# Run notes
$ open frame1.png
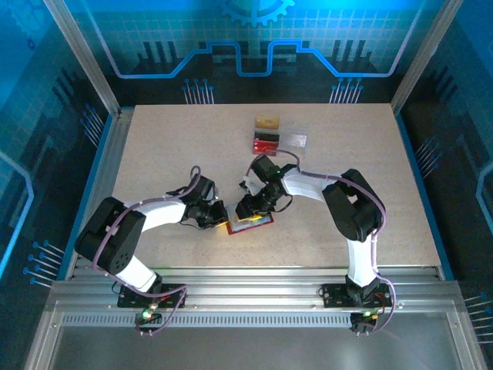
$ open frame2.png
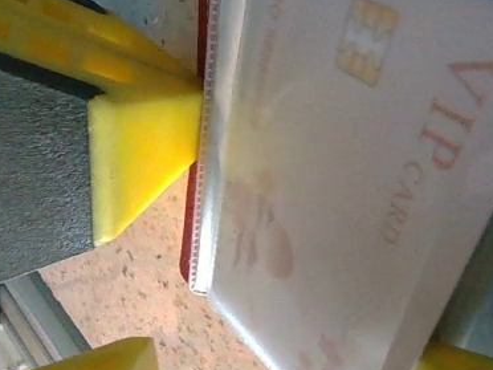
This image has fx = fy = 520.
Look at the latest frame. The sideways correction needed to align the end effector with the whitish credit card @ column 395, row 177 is 1.8 centimeters to the right.
